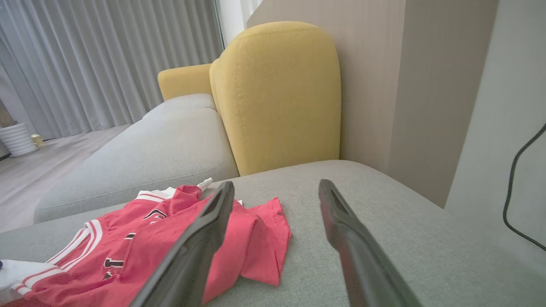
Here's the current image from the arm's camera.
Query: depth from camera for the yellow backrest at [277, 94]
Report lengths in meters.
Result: around 0.505m
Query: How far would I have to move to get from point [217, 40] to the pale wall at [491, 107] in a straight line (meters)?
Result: around 3.604m
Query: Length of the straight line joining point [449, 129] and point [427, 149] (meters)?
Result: around 0.076m
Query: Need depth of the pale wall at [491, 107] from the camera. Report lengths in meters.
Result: around 0.468m
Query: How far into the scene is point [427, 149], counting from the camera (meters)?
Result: around 0.509m
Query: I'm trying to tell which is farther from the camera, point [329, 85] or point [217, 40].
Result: point [217, 40]
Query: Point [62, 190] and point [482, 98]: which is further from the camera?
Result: point [62, 190]
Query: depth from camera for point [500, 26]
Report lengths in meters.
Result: around 0.411m
